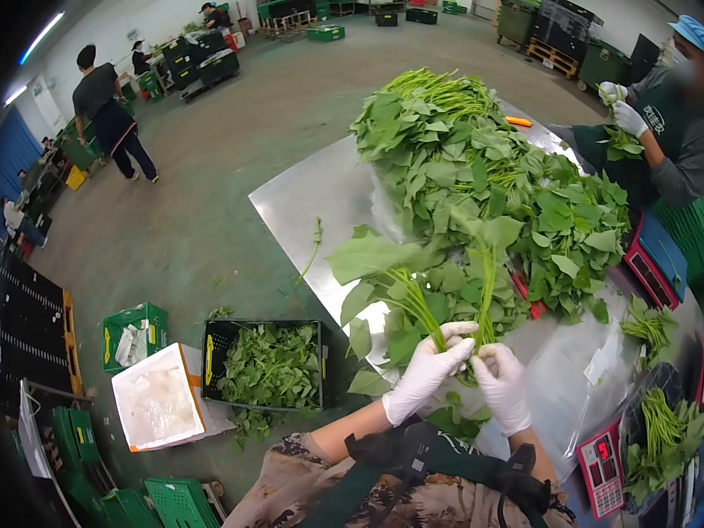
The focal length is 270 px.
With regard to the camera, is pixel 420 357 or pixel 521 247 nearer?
pixel 420 357

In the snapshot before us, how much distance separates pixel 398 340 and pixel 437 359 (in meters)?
0.177

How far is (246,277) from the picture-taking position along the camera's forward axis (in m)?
1.519

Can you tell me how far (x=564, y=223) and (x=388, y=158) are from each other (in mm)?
391

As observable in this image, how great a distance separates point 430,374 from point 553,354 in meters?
0.383

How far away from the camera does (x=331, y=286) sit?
601 mm

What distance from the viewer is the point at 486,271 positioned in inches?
11.84

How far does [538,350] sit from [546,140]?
786mm

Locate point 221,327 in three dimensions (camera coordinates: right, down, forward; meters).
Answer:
(-0.652, 0.308, 1.196)

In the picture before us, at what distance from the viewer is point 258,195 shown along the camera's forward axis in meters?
0.724

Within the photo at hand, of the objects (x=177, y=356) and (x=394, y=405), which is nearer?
(x=394, y=405)

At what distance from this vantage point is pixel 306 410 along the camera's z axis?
0.894 metres

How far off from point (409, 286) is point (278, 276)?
51.03 inches

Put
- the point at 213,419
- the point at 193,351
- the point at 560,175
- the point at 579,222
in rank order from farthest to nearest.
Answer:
the point at 193,351 > the point at 213,419 > the point at 560,175 > the point at 579,222

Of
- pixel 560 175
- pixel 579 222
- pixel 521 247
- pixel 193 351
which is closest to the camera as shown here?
pixel 579 222

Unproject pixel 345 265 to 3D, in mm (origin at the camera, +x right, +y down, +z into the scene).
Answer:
(-8, 2, 328)

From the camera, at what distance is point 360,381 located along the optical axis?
19.55 inches

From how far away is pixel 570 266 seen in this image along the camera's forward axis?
374 mm

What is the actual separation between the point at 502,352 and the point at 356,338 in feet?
0.943

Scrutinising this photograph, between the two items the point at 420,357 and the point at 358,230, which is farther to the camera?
the point at 358,230

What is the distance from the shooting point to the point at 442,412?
43.8 centimetres

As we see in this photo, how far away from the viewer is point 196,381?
0.961 metres

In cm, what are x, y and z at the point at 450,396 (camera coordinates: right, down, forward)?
(18.5, 25.9, 45.4)
